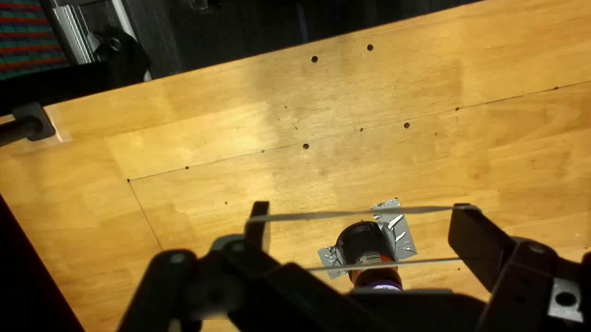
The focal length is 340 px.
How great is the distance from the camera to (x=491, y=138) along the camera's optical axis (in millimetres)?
528

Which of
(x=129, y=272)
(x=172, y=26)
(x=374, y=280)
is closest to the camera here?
(x=374, y=280)

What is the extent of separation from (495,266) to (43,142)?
0.641 metres

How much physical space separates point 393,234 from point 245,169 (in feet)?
0.922

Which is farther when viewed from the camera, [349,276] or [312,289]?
[349,276]

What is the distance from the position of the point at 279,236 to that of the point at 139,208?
0.814 ft

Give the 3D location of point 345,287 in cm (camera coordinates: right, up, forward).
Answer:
(9.5, -23.3, 64.7)

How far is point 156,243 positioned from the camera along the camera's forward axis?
2.032 ft

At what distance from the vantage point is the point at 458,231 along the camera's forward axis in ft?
0.500

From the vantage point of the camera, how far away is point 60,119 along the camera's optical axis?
0.531 metres

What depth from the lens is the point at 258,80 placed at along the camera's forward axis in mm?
501

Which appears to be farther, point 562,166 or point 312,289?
point 562,166

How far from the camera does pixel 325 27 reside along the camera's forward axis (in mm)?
1269

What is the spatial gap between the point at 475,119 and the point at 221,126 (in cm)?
39.0

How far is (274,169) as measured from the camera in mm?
556

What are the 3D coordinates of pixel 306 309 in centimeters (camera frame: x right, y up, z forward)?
(0.3, -3.4, 8.1)

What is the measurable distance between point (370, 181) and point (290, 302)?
0.494 m

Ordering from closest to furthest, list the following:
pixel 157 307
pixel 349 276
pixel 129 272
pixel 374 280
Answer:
pixel 157 307, pixel 374 280, pixel 349 276, pixel 129 272

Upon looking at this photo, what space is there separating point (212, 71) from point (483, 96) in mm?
403

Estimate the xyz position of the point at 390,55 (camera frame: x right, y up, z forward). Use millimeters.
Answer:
(136, 158, 485)

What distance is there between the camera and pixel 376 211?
0.576 meters

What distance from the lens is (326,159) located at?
0.548 m
